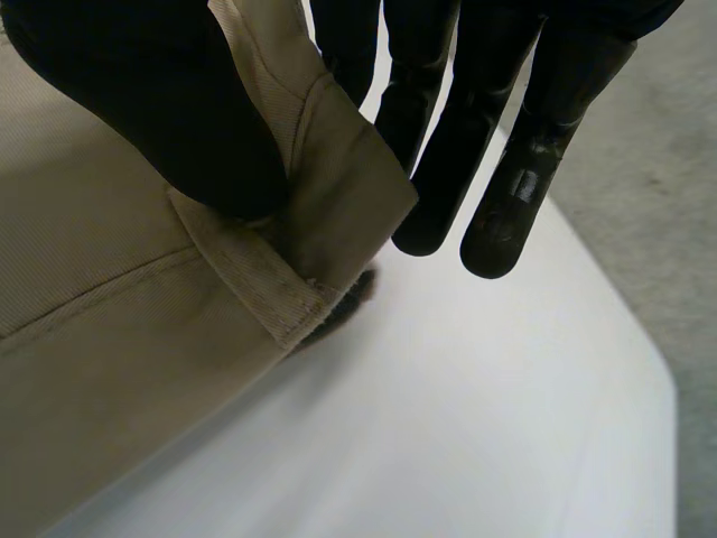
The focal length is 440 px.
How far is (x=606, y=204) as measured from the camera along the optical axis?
56.3 centimetres

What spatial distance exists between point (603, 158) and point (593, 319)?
205 millimetres

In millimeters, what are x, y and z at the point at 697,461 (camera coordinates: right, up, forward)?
(476, -272, 608)

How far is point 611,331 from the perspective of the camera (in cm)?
52.2

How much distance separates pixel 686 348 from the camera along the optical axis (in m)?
0.57

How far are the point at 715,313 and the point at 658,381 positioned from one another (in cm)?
10.9

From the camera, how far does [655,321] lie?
0.58m

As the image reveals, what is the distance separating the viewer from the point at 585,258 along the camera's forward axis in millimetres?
567

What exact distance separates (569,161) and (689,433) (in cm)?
40.8

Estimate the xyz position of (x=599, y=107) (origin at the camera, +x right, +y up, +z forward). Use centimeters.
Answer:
(29.8, 19.2, 53.2)

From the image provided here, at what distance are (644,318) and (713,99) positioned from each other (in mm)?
273

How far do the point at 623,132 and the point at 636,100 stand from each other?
1.48 inches

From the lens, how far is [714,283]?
0.53 m

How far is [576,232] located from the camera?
595 mm

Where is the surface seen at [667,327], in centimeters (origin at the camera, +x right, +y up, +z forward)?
(40.9, -8.2, 57.1)

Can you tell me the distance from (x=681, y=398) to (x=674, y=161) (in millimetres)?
319

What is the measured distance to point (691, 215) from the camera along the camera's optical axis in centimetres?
51.7

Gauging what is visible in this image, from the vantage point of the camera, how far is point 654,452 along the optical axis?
452 millimetres
